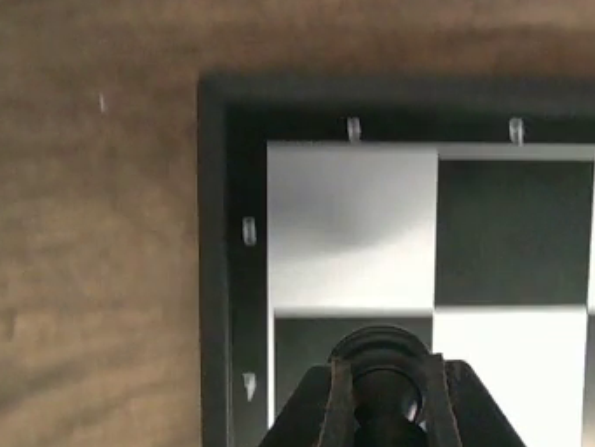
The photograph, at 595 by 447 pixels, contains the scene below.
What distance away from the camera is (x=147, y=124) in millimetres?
149

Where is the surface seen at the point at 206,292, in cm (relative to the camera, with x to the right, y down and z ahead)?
(-1.7, 1.3, 14.0)

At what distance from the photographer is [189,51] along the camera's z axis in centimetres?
14.6

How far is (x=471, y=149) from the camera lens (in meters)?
0.130

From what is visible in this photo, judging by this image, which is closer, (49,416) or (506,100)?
(506,100)

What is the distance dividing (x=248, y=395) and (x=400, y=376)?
5.1cm

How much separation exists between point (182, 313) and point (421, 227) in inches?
2.27

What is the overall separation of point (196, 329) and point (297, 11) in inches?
2.86

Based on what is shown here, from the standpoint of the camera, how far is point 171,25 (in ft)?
0.475

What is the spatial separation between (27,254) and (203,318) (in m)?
0.044

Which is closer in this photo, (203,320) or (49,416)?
(203,320)

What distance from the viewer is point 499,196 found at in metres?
0.131

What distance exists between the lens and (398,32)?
142mm

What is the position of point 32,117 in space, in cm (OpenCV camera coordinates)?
(-5.5, -2.3, 15.0)

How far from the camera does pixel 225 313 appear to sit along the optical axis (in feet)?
0.459

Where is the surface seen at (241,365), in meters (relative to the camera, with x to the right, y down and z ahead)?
(-0.011, 0.028, 0.142)

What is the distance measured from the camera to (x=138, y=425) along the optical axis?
0.536 ft

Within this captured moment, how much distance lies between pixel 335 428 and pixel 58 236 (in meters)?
0.100

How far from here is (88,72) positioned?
0.148m

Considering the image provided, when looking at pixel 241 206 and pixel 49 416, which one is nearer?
pixel 241 206
